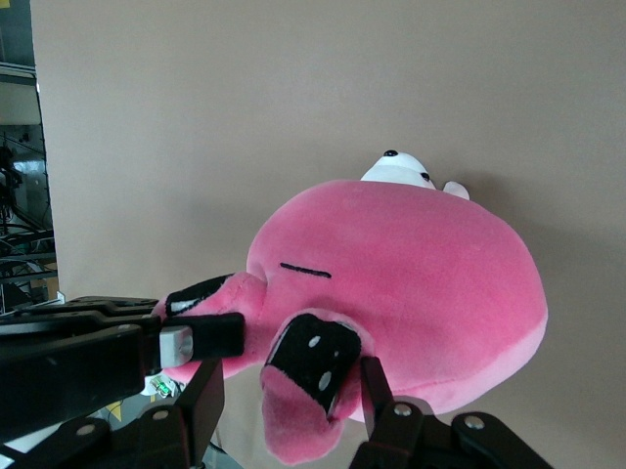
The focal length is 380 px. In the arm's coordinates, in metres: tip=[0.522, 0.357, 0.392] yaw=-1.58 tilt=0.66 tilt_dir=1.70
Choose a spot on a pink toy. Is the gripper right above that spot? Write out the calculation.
Pink toy: at (403, 274)
Going straight down, the gripper lands at: (290, 373)
Error right in the picture ≈ 0.022 m
Error up in the picture ≈ 0.031 m
Picture right, in the arm's axes = (cos(yaw), sin(yaw)) = (cos(-1.58), sin(-1.58)) = (-0.009, -1.000)
Picture up, in the arm's axes = (-sin(yaw), cos(yaw)) = (1.000, -0.009)
Move = error right × picture right + error up × picture up = 0.022 × (-0.009, -1.000) + 0.031 × (1.000, -0.009) = (0.031, -0.022) m
New position = tip + move = (0.522, 0.357) + (0.031, -0.022) = (0.553, 0.335) m
Distance to move = √(0.031² + (-0.022)²) = 0.038 m
Lined up (within 0.02 m)? 0.038 ≥ 0.02, so no
